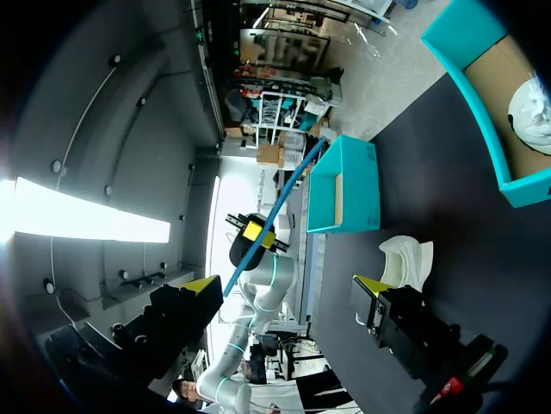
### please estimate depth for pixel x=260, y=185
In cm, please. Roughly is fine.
427

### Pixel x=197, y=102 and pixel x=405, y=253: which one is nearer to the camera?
pixel x=405, y=253

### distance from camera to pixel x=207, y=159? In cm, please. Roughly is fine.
490

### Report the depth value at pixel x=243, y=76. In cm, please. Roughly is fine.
241

